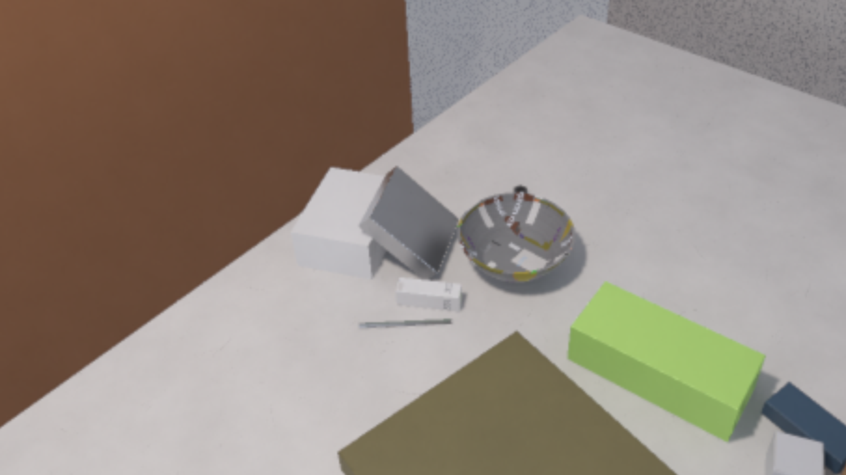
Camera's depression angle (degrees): 44
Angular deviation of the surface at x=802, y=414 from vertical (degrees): 89
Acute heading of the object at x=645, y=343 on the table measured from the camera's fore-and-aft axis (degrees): 50
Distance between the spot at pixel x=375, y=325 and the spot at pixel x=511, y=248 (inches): 5.4
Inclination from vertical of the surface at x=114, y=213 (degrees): 0
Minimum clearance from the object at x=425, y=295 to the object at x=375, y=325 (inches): 0.4
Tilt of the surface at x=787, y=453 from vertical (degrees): 89
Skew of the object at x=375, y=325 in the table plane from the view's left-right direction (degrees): 0
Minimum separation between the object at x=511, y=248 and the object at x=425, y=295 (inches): 0.7
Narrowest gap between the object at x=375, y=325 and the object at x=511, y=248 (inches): 1.8
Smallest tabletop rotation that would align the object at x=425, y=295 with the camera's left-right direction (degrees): 11
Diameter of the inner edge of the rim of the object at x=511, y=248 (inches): 3.7
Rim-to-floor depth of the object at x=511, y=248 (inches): 1.2
